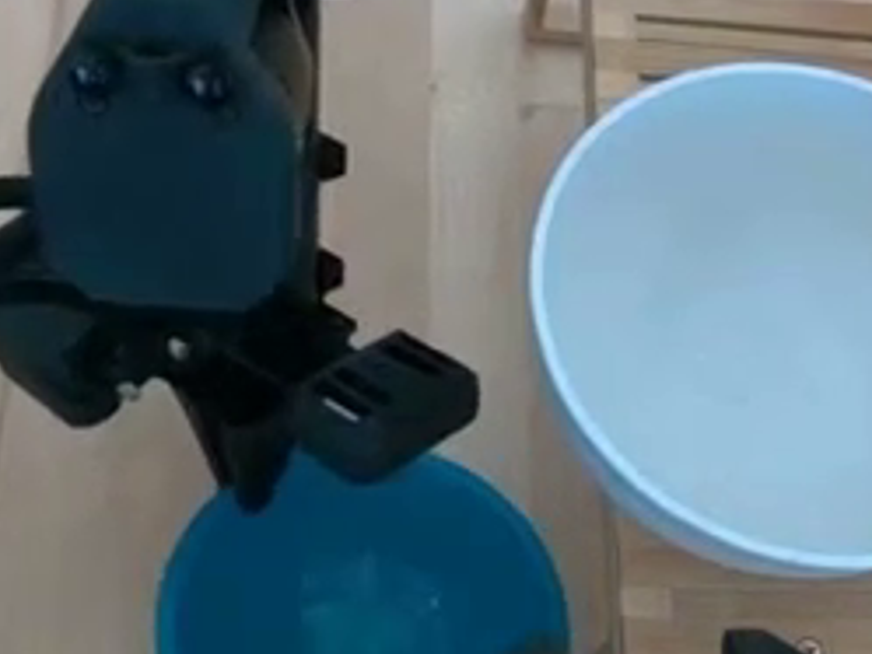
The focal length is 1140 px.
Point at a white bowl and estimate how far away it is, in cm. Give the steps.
Location: (800, 281)
Endpoints: (764, 63), (848, 570)
Size in pixels = √((848 − 764)² + (570 − 63)²) = 514 px
Actual size ≈ 14.4 cm
Depth = focal length × actual size ÷ size in pixels = 1140 × 14.4 ÷ 514 = 31.9 cm
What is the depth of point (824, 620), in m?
0.345
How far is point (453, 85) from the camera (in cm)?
59.8
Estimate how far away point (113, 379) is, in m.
0.326
